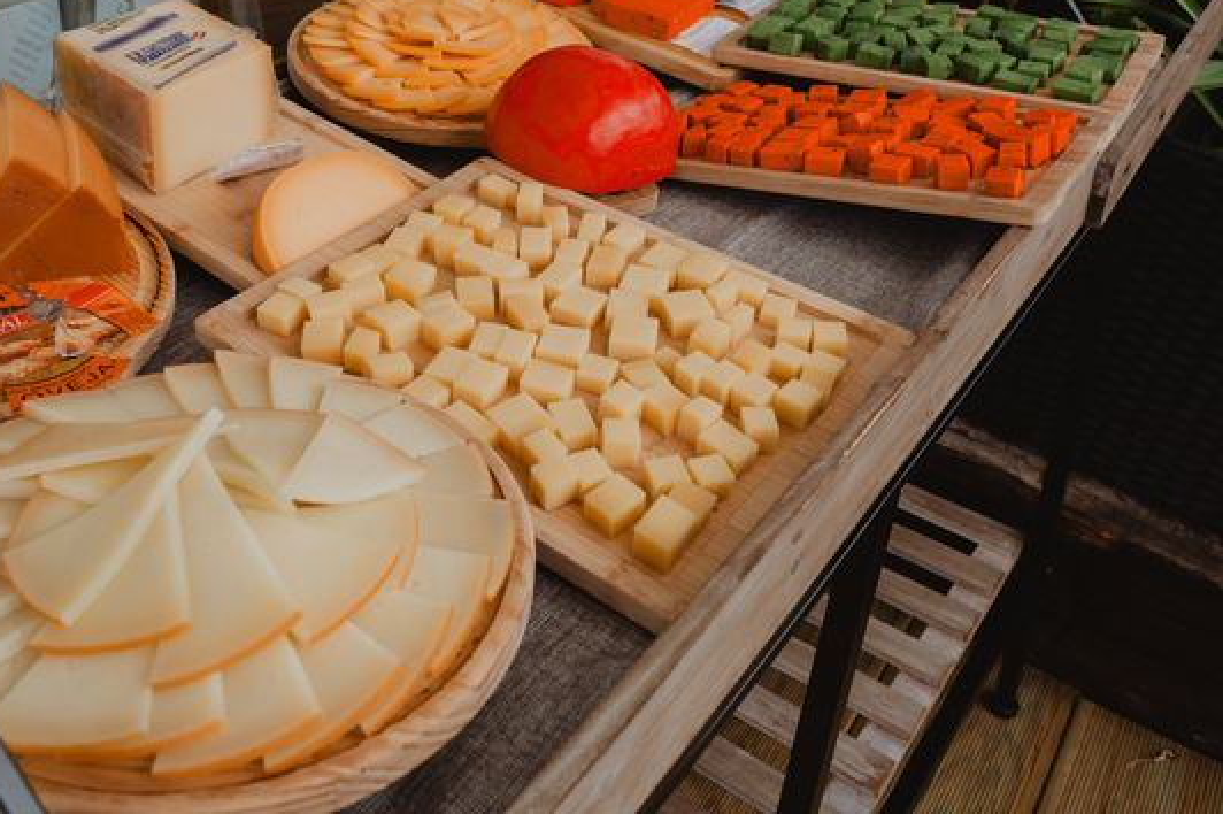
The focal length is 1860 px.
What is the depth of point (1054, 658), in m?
1.900
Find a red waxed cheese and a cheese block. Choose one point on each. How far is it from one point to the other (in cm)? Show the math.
Red waxed cheese: at (585, 123), depth ≈ 129.2 cm
Cheese block: at (168, 90), depth ≈ 123.6 cm
Offset across the image ≈ 28.0 cm
Depth offset = 129.2 - 123.6 = 5.6 cm
Straight-line distance = √(offset across the image² + depth offset²) = √(28.0² + 5.6²) = 28.6 cm
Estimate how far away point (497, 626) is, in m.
0.910
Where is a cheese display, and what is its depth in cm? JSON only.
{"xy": [208, 569], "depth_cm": 87.1}
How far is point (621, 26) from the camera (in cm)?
156.1
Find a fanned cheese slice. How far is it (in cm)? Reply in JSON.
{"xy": [221, 587], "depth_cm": 86.6}
